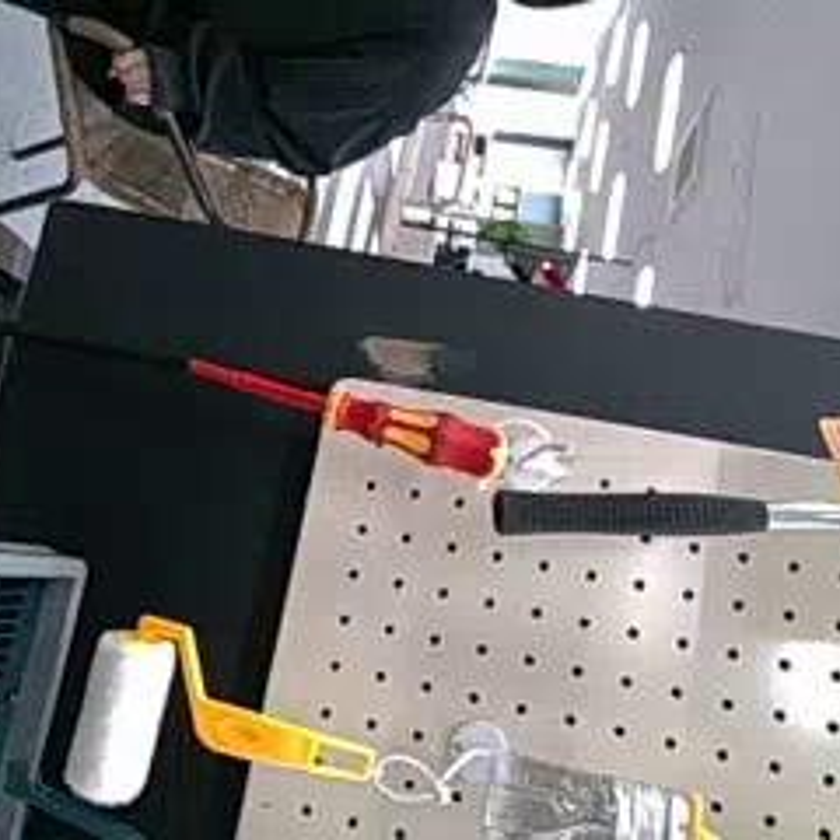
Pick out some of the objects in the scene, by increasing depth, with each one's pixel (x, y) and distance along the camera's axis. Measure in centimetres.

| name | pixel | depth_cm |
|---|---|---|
| white paint roller | [131, 677] | 38.6 |
| red screwdriver | [435, 439] | 38.9 |

